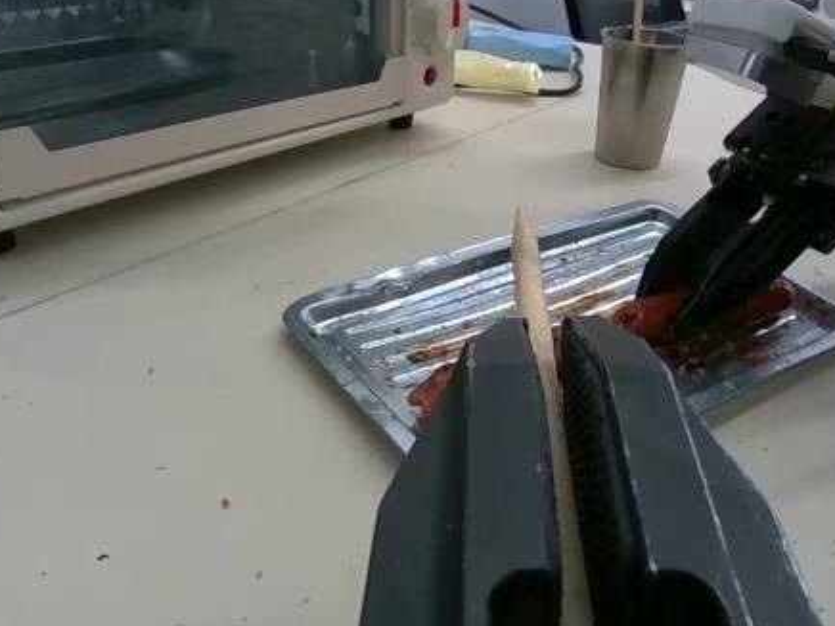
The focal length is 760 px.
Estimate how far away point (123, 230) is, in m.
0.385
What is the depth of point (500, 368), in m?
0.080
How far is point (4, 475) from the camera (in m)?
0.228
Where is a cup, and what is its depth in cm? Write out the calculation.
Location: (642, 73)
Edge pixels: (636, 169), (644, 28)
Apparent span = sqrt((644 - 636)**2 + (169 - 28)**2) = 141 px
Physical span ~ 10.1 cm
Distance from the camera = focal length * physical span / apparent span = 760 * 10.1 / 141 = 54.4 cm
